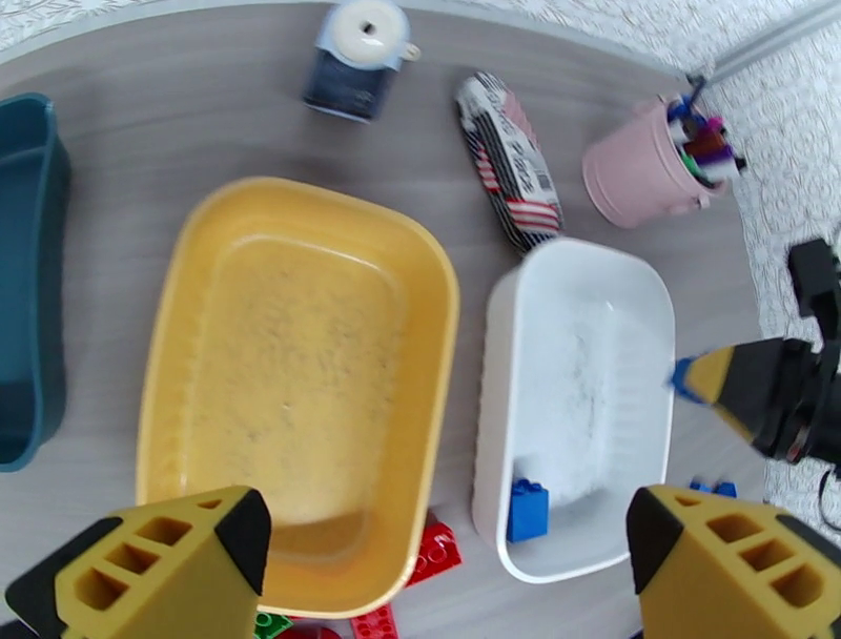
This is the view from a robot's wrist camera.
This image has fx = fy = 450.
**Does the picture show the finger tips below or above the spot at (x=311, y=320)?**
below

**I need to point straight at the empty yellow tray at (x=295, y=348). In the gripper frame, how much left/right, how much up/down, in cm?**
left 9.2 cm and down 6.7 cm

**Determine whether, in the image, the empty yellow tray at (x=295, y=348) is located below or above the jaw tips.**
above

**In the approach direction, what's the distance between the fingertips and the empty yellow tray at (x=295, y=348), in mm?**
~178 mm

